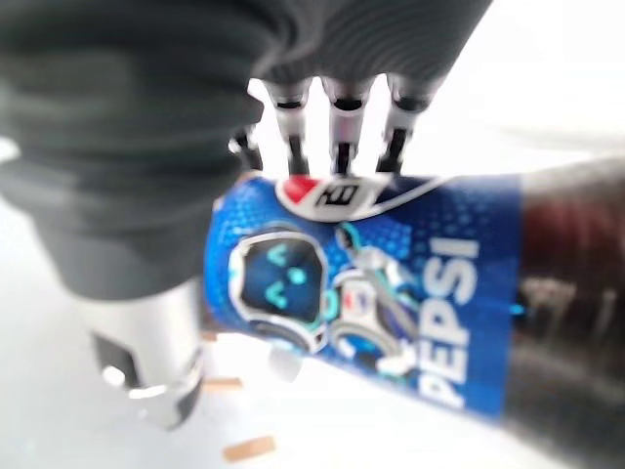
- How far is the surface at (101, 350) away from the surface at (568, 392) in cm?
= 11.2
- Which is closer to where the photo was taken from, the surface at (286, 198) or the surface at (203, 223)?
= surface at (203, 223)
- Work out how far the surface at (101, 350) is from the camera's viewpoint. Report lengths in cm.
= 8.6
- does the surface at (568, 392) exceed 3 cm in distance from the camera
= Yes.
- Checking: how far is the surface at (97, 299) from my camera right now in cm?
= 7.0
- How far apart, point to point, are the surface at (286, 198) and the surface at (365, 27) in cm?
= 4.9
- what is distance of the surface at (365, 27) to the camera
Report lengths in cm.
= 6.9
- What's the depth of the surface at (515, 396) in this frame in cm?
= 6.9
